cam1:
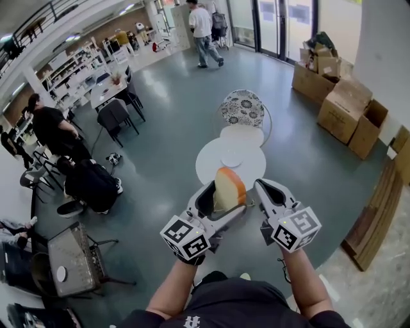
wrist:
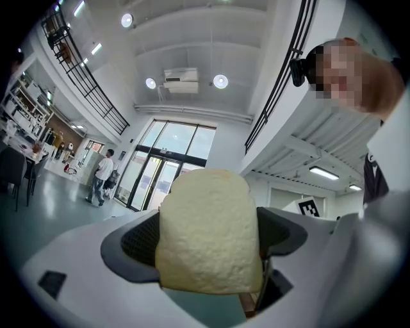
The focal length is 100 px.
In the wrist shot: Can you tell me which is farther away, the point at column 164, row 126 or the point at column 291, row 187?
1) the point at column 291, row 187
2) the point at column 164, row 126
2

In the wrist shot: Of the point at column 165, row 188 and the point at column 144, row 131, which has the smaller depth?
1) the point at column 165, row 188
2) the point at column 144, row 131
1

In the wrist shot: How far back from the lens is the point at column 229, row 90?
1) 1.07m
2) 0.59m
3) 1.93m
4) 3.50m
4

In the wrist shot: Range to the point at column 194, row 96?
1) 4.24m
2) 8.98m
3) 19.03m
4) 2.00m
1

